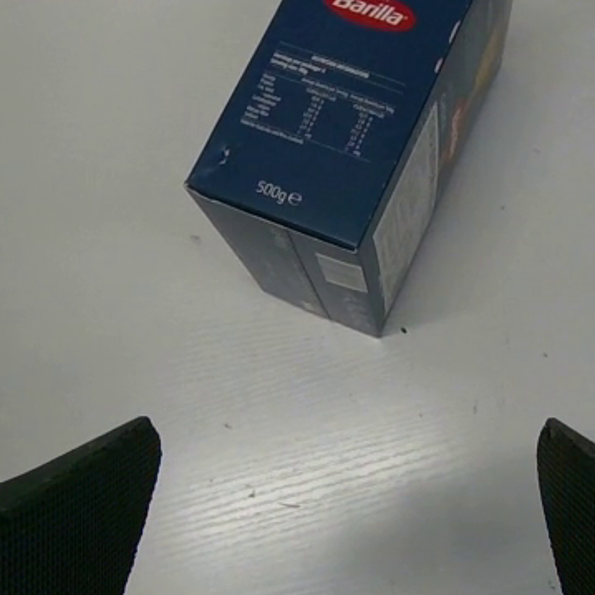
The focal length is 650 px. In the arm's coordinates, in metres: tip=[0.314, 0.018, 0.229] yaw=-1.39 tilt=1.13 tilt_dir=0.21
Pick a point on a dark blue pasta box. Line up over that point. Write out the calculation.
Dark blue pasta box: pixel (362, 118)
Where the gripper would land: (383, 483)
Error right in the image ≈ -0.002 m
Error up in the image ≈ 0.133 m
Image right, in the arm's axes = (cos(yaw), sin(yaw)) = (cos(-1.39), sin(-1.39)) = (0.180, -0.984)
Image up, in the arm's axes = (-sin(yaw), cos(yaw)) = (0.984, 0.180)
Move = error right × image right + error up × image up = -0.002 × (0.180, -0.984) + 0.133 × (0.984, 0.180) = (0.131, 0.026) m
Target = tip + move = (0.314, 0.018) + (0.131, 0.026) = (0.445, 0.044) m
Distance to move = √(0.131² + 0.026²) = 0.134 m
Already lined up (within 0.02 m)? 0.134 ≥ 0.02, so no
